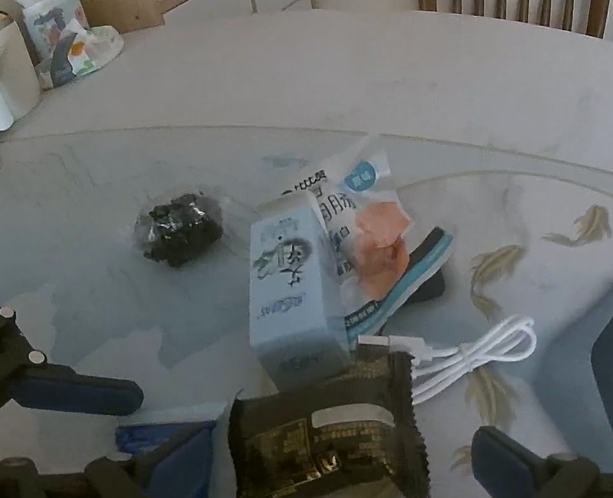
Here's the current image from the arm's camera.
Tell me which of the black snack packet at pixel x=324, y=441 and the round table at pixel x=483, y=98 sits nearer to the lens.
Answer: That's the black snack packet.
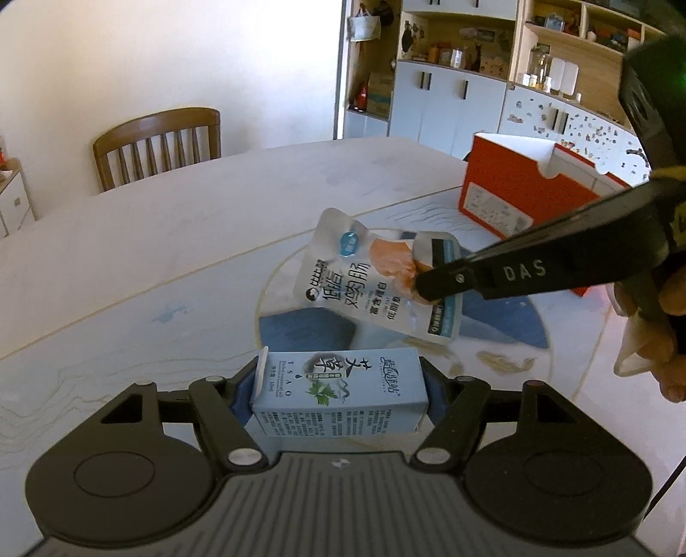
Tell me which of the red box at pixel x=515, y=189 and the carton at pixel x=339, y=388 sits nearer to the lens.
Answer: That's the carton.
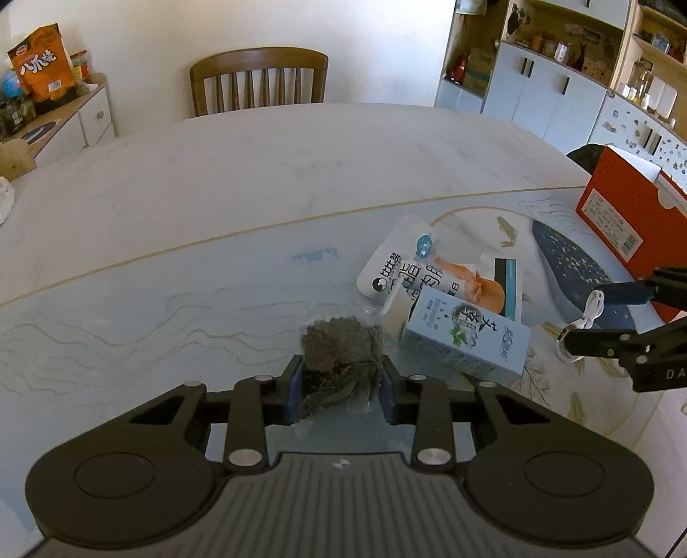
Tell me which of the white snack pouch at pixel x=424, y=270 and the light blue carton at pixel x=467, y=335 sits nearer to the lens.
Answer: That's the light blue carton.
